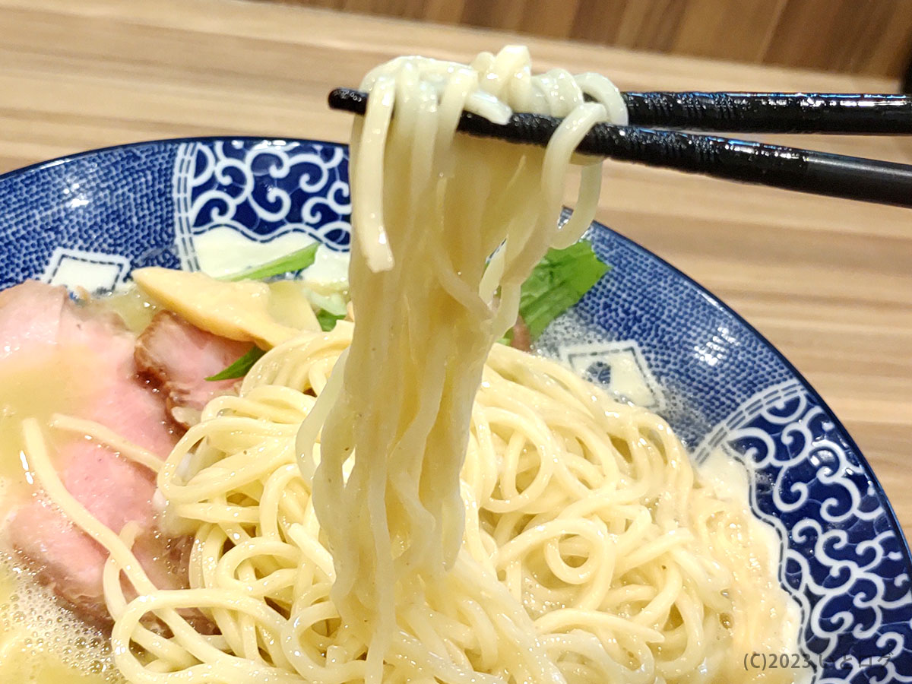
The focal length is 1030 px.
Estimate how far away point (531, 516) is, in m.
0.18
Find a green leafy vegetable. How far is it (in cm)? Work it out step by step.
Position in the image: (558, 284)
Opposite edges: (524, 320), (591, 242)
Span in pixels = √((591 − 524)² + (320 − 242)²) = 103 px
Real span ≈ 2.1 cm
Depth = focal length × real span / span in pixels = 1030 × 2.1 / 103 = 21.0 cm
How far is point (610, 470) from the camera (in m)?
0.18
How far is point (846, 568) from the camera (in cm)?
17.3
